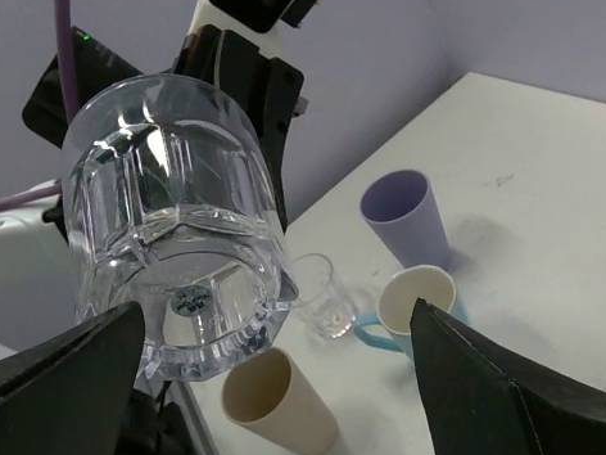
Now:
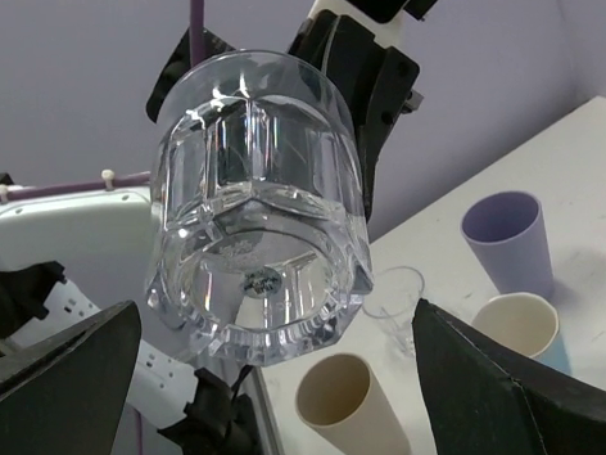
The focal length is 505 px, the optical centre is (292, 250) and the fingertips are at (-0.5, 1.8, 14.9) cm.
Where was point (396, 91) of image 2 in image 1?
[285, 100]
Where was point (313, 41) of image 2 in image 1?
[201, 56]
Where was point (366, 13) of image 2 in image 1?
[246, 24]
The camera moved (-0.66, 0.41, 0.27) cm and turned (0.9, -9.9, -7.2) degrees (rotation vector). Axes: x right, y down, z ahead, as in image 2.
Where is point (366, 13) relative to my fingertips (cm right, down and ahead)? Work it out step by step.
In image 1: (246, 24)
Lens distortion: too large to triangulate
Depth ≈ 27.3 cm
Right of the camera = (x - centre x) * depth / focal length = (366 - 292) * 27.3 / 505 = 4.0 cm
Down from the camera = (y - centre y) * depth / focal length = (13 - 250) * 27.3 / 505 = -12.8 cm
Offset = (right, down, depth) - fingertips = (4.0, -12.8, 27.3) - (-0.5, 1.8, 14.9) = (4.5, -14.6, 12.4) cm
Between the fingers? no
